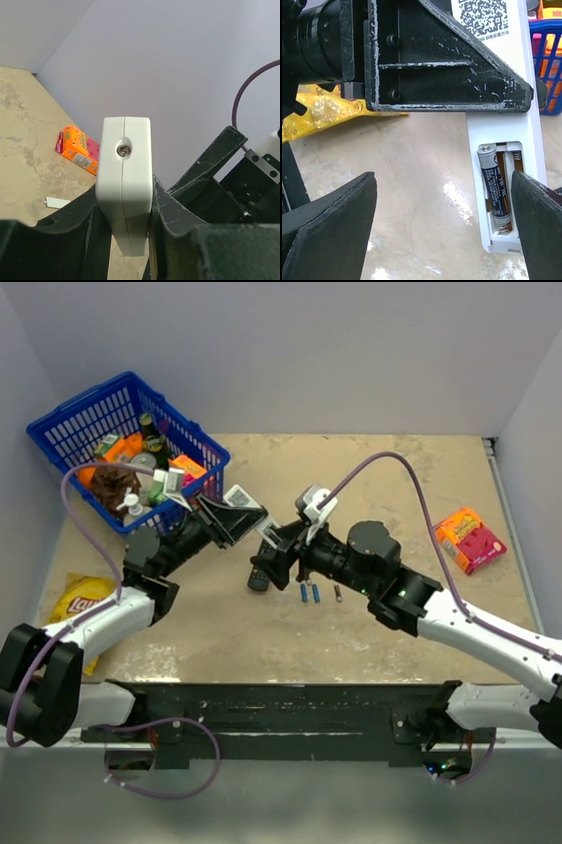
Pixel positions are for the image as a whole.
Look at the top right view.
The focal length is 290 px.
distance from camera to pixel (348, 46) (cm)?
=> 16.3 cm
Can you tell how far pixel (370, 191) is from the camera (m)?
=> 0.138 m
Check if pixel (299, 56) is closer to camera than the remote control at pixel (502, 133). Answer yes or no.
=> no
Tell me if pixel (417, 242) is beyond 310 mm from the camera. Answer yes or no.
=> yes
